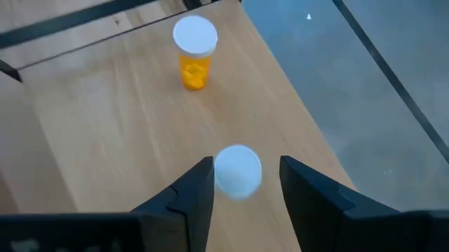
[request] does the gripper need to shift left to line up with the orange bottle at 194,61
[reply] yes
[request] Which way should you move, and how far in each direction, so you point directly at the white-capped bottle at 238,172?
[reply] 0.2 in to the left and 0.3 in down
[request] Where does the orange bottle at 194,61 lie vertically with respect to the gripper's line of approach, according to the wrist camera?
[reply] 1.7 in up
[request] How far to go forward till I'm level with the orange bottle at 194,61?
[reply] approx. 2.4 in
